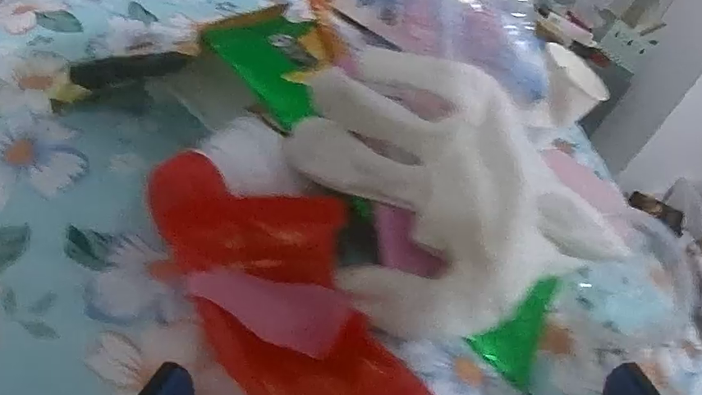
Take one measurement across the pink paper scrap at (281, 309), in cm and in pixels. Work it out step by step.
True span ≈ 5.9 cm
Edges: (187, 278), (341, 329)
Apparent span = sqrt((341 - 187)^2 + (329 - 278)^2) = 162 px
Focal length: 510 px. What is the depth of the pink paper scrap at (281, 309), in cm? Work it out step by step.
Distance from the camera = focal length * true span / apparent span = 510 * 5.9 / 162 = 18.6 cm
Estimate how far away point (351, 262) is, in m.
0.215
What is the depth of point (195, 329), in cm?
18.4
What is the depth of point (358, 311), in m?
0.189
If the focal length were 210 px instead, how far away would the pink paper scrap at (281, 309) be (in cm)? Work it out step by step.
Distance from the camera = focal length * true span / apparent span = 210 * 5.9 / 162 = 7.6 cm
